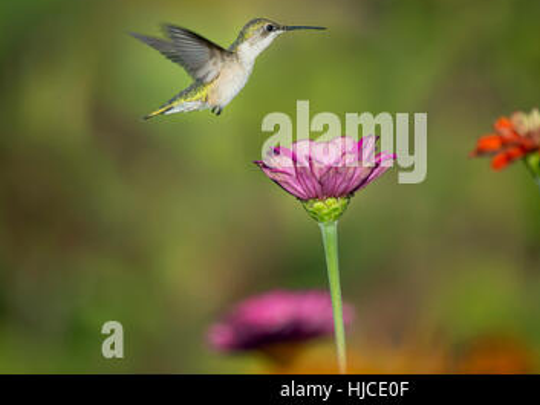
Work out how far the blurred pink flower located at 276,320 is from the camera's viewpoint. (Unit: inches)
24.6 in
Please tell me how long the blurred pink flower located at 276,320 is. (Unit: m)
0.072 m
